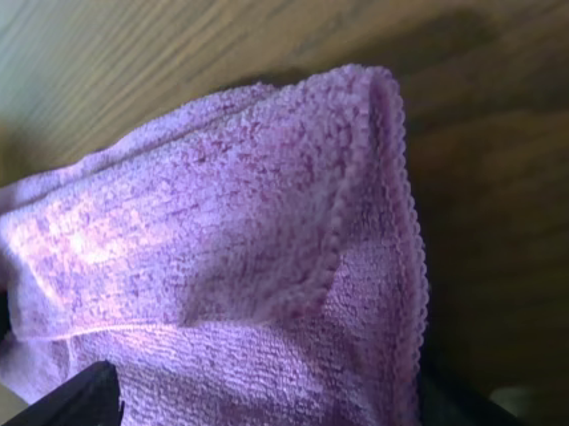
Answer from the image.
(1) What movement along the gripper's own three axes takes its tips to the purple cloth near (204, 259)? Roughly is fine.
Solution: left by 1 in, up by 0 in and forward by 2 in
